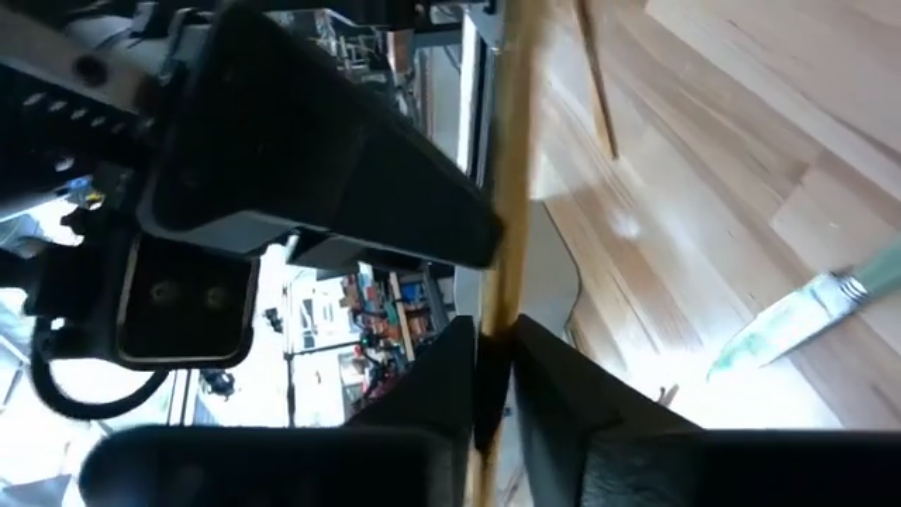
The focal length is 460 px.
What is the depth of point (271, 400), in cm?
418.7
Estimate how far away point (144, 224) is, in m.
0.105
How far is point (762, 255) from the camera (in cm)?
22.1
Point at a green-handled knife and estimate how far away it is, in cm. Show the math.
Location: (834, 295)
Edge pixels: (794, 292), (817, 332)
Apparent size = sqrt((817 - 794)**2 + (332 - 292)**2) = 46 px
Real size ~ 1.9 cm
Distance = focal length * real size / apparent size = 460 * 1.9 / 46 = 19.0 cm
